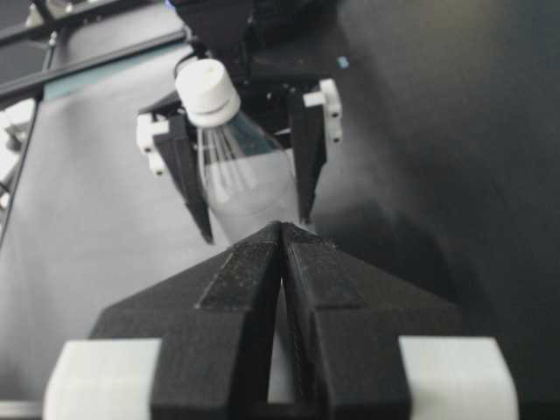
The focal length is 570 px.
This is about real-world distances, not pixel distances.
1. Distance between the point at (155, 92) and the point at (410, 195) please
Around 38.7 centimeters.
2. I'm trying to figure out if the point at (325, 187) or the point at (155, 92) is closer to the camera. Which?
The nearer one is the point at (325, 187).
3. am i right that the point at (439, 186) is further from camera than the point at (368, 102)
No
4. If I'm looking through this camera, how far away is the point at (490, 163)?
It's roughly 48.6 centimeters from the lens.
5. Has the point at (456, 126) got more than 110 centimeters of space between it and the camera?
No
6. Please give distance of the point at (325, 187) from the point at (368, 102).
Just about 11.8 centimeters.
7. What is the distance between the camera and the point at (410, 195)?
49.0 centimeters from the camera.
